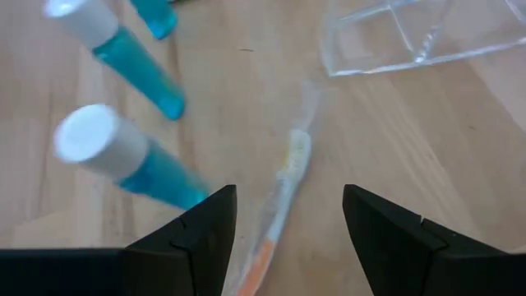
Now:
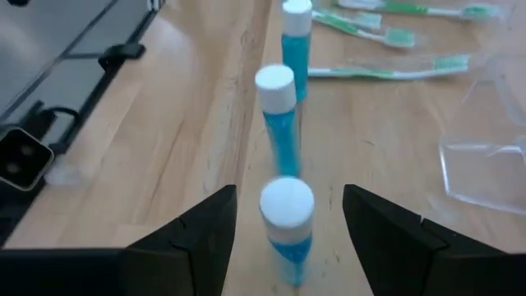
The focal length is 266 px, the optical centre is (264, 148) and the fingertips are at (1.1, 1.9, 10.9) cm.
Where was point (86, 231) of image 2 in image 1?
out of view
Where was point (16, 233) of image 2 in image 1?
out of view
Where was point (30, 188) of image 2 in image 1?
out of view
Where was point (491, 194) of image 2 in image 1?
[368, 58]
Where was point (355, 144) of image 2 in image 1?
[234, 56]
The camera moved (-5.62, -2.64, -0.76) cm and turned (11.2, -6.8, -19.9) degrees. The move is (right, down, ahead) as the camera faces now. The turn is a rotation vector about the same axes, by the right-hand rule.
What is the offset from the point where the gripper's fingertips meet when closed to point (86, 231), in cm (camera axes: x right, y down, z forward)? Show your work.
In image 1: out of view, so can't triangulate
Depth: about 20.6 cm
Right of the camera: about -14.0 cm
Down from the camera: about 6.5 cm
Offset = (right, down, depth) - fingertips = (-14.0, 6.5, 20.6) - (1.1, 1.9, 10.9) = (-15.1, 4.6, 9.7) cm
Would closing now pinch that exact spot? no
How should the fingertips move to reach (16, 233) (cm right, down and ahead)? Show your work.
In image 1: out of view, so can't triangulate
Depth: about 21.1 cm
Right of the camera: about -20.0 cm
Down from the camera: about 6.8 cm
Offset = (right, down, depth) - fingertips = (-20.0, 6.8, 21.1) - (1.1, 1.9, 10.9) = (-21.1, 4.9, 10.2) cm
Would closing now pinch that exact spot? no
